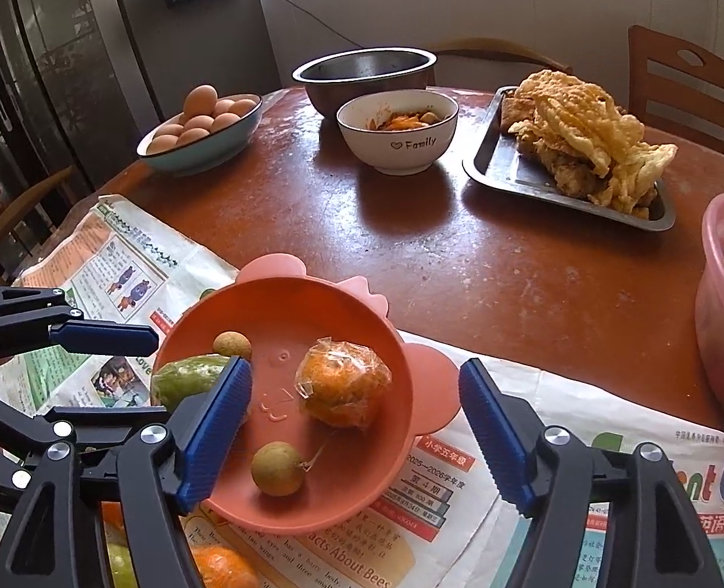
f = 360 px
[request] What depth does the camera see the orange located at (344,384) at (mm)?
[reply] It's 155 millimeters away.
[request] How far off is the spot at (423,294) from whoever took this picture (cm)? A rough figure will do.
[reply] Approximately 23 centimeters.
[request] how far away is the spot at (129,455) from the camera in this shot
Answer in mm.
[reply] 64 millimeters from the camera.
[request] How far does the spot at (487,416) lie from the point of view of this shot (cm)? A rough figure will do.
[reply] Close to 9 centimeters.
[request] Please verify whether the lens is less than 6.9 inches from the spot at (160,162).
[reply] no
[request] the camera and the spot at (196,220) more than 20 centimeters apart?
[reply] yes
